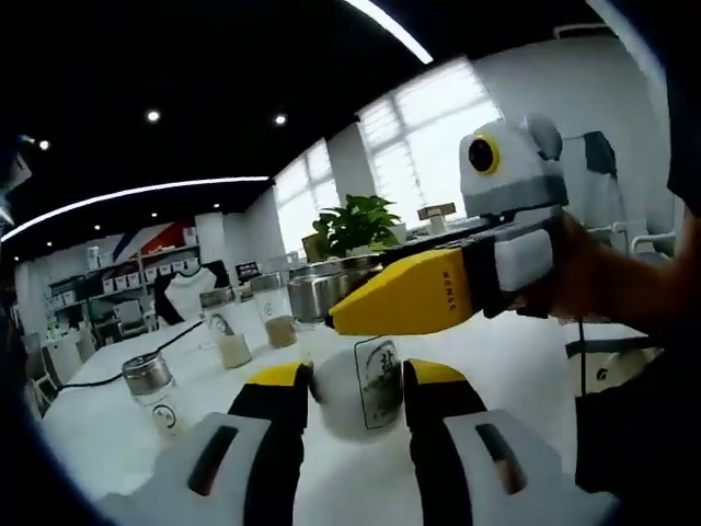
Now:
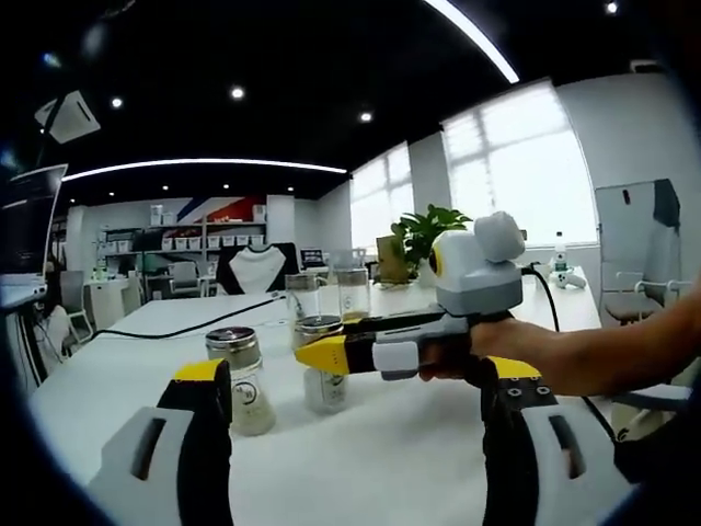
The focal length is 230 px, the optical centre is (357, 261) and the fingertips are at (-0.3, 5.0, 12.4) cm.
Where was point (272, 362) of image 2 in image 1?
[204, 384]
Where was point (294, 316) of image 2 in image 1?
[218, 334]
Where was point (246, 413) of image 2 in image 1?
[173, 436]
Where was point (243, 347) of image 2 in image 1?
[152, 370]
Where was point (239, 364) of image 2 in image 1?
[154, 386]
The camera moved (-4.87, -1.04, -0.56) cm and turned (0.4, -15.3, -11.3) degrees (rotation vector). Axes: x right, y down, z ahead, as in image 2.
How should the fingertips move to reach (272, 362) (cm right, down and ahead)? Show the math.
In image 1: (204, 384)
Lens distortion: too large to triangulate
Depth ≈ 29.4 cm
Right of the camera ≈ -12.4 cm
Down from the camera ≈ 14.6 cm
From the fingertips = (right, down, depth) − fingertips = (-12.4, 14.6, 29.4) − (-0.3, 5.0, 12.4) = (-12.1, 9.6, 17.0) cm
If I closed now, would that point be between the fingertips? no
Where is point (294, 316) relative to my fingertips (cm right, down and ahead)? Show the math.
In image 1: (218, 334)
Lens distortion: too large to triangulate
Depth ≈ 33.5 cm
Right of the camera ≈ -9.7 cm
Down from the camera ≈ 8.4 cm
From the fingertips = (right, down, depth) − fingertips = (-9.7, 8.4, 33.5) − (-0.3, 5.0, 12.4) = (-9.4, 3.4, 21.1) cm
If I closed now, would that point be between the fingertips? no
